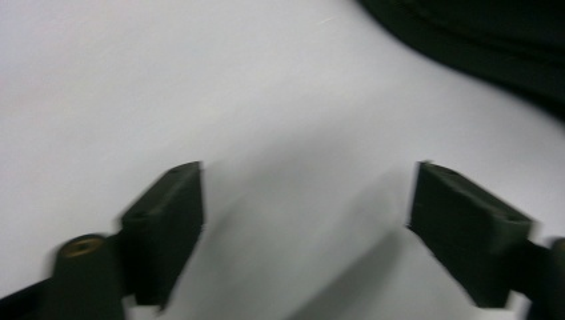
### distance from camera to the spot at pixel 229,188?
approximately 12.6 centimeters

### Does the spot at pixel 153,200 lie beyond 20 centimeters of the camera? Write 1 for yes and 0 for no.
0

### Taking the spot at pixel 205,266 as the reference, how far behind it is the spot at pixel 357,26 in depth?
approximately 4.8 centimeters

### I want to know how far the spot at pixel 299,272 is from the camera.
approximately 11.3 centimeters

### In this picture, how far from the camera is the spot at pixel 551,167?
approximately 12.8 centimeters

### Let me know the depth of the spot at pixel 405,72.
approximately 14.9 centimeters

### How far is the spot at pixel 229,188 from the spot at pixel 357,26?
approximately 11.6 centimeters

### I need the actual distance from the spot at pixel 299,272 to the spot at pixel 205,266, not the on-screen one.
approximately 3.7 centimeters

